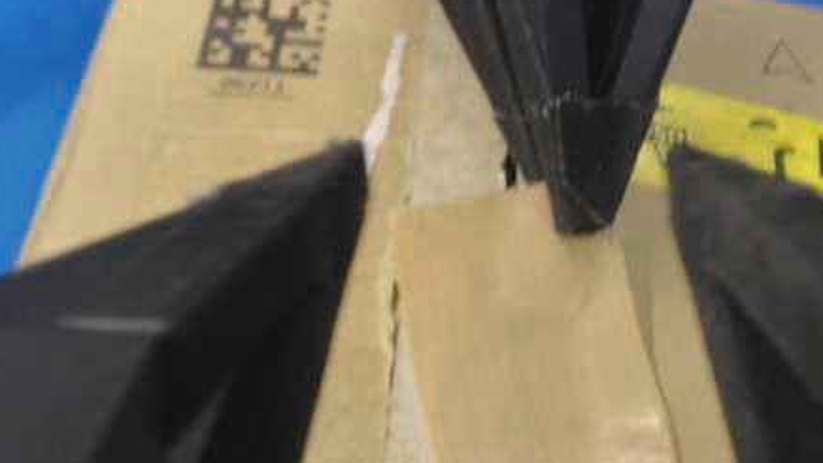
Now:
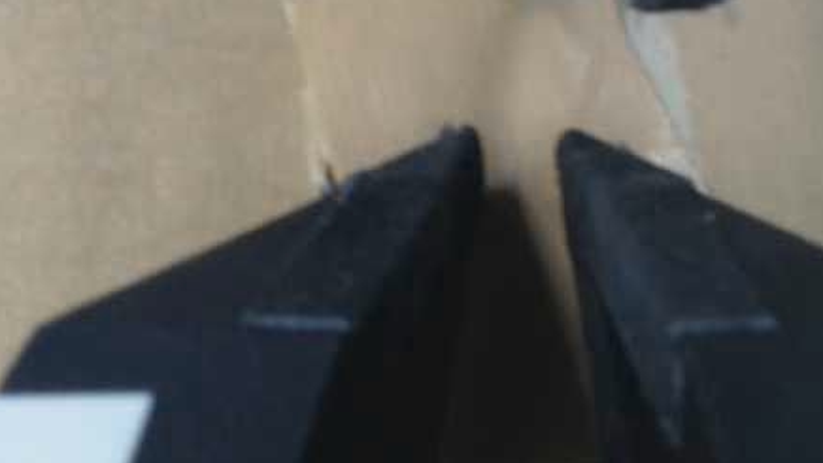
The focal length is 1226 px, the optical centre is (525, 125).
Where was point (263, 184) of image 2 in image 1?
[350, 344]
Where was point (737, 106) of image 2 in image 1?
[665, 303]
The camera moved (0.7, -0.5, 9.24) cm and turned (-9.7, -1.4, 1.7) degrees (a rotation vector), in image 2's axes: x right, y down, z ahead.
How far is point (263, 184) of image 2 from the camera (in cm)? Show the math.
Same point in image 1: (350, 344)
Lens distortion: small
With the camera's turn undone = (350, 344) rotated by (9.7, 1.4, -1.7) degrees = (386, 138)
Shift in x = 386 − 263 = 123 px
Pixels from centre = 386 − 525 = -139 px
Depth = (focal length × move right − pixels from centre × move ahead) ÷ shift = (1226 × 0.7 − (-139) × 9.24) ÷ 123 = (858.2 − (-1284.36)) ÷ 123 = 2142.56 ÷ 123 = 17.4 cm
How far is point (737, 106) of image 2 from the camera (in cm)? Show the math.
Same point in image 1: (665, 303)
Lens distortion: small
With the camera's turn undone = (665, 303) rotated by (9.7, 1.4, -1.7) degrees = (696, 90)
Shift in x = 696 − 737 = -41 px
Pixels from centre = 696 − 525 = 171 px
Depth = (focal length × move right − pixels from centre × move ahead) ÷ shift = (1226 × 0.7 − 171 × 9.24) ÷ (-41) = (858.2 − 1580.04) ÷ (-41) = -721.84 ÷ (-41) = 17.6 cm
